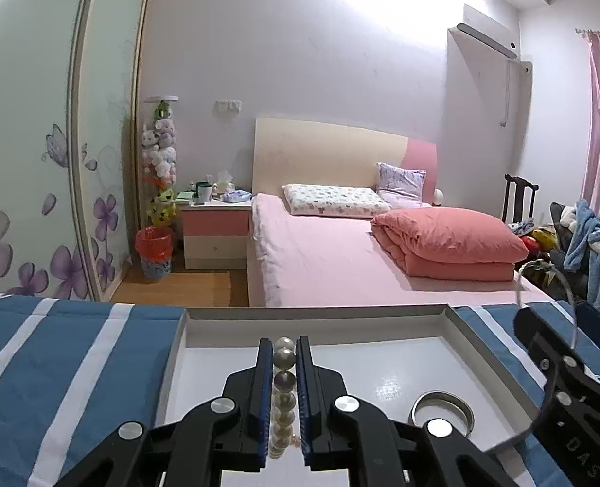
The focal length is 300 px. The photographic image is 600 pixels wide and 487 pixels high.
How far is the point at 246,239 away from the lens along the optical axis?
75.50 inches

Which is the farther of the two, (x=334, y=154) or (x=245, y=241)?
(x=334, y=154)

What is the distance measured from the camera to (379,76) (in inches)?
79.52

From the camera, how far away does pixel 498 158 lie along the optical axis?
2.435 metres

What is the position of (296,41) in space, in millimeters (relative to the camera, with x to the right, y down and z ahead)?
(-5, -1483, 1830)

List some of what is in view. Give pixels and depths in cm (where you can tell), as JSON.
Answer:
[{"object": "silver open cuff bangle", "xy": [443, 408]}, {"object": "blue-and-white striped cloth", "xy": [18, 360]}, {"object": "white pearl bead strand", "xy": [284, 384]}, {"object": "shallow white cardboard tray", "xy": [466, 332], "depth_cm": 31.1}]

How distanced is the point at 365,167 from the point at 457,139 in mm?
992

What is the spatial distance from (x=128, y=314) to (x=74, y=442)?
18.8 centimetres

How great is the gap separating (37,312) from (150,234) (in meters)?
1.662

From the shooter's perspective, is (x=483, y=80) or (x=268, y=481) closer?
(x=268, y=481)

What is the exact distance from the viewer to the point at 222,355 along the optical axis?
0.910 feet

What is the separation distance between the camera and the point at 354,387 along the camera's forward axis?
25.5 centimetres

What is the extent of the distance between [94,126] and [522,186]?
3124mm

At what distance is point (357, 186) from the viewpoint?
221.5 centimetres

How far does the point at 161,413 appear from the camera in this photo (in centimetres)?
17.3

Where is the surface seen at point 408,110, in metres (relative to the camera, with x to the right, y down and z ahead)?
(0.876, -1.084, 2.151)

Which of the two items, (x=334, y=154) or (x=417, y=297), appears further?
(x=334, y=154)

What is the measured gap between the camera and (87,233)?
123.8cm
